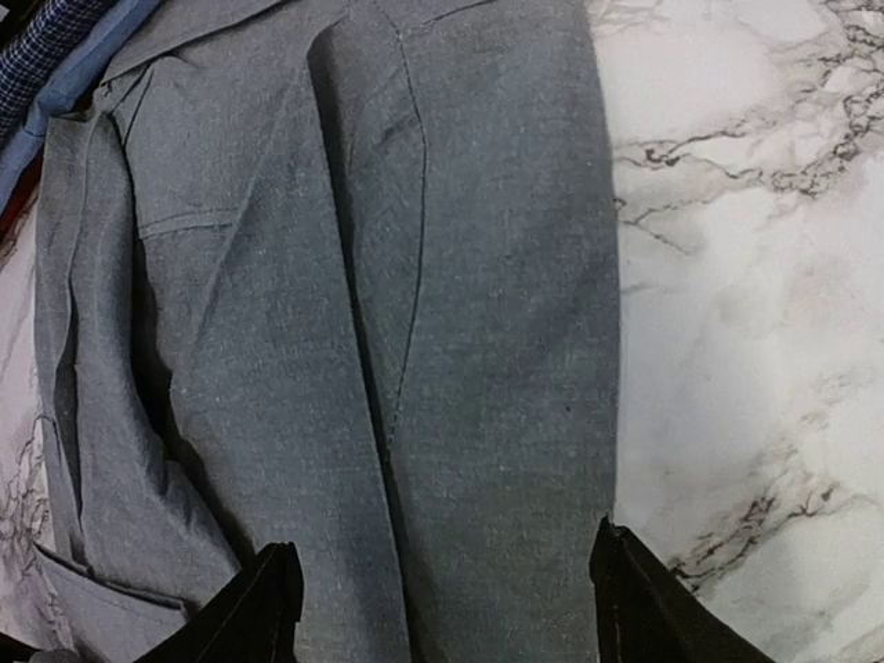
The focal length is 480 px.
(1) How far do I need to slide sideways to line up with the blue checked shirt at <65, 21>? Reply in plain English.
Solution: Roughly 16.9 centimeters to the left for the blue checked shirt at <65, 21>.
(2) How far do I need to slide sideways to line up with the grey cloth at <329, 314>? Reply in plain English.
Solution: Roughly 3.0 centimeters to the left for the grey cloth at <329, 314>.
(3) Tell me whether the jaws would still fall short of the blue checked shirt at <65, 21> once pushed 9 centimeters along their axis. Answer yes or no.
Solution: Yes.
(4) How far vertically does the grey cloth at <329, 314> sit from the gripper's forward line, in the gripper's own frame? Answer in a sentence.
Solution: Shift 3.1 centimeters up to line up.
(5) if the hand moves 3.9 centimeters straight ahead, does it still fall short of the grey cloth at <329, 314>
Answer yes or no.
Solution: Yes.
